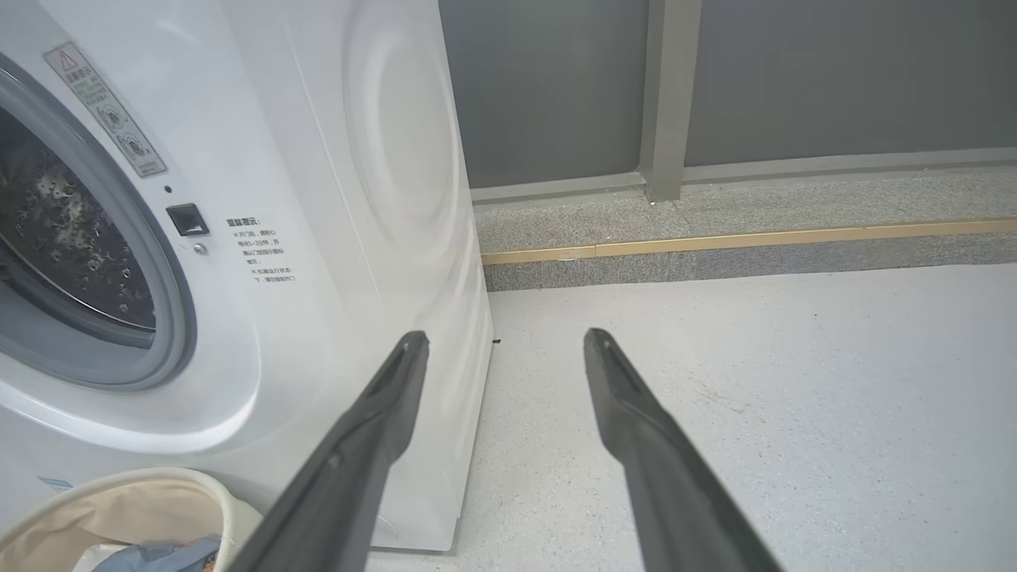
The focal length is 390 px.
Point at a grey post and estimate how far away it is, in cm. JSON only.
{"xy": [668, 96], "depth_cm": 91.4}
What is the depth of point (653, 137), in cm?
97.5
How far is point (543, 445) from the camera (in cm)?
61.3
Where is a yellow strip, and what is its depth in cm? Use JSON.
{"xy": [714, 239], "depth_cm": 89.0}
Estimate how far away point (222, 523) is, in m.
0.415
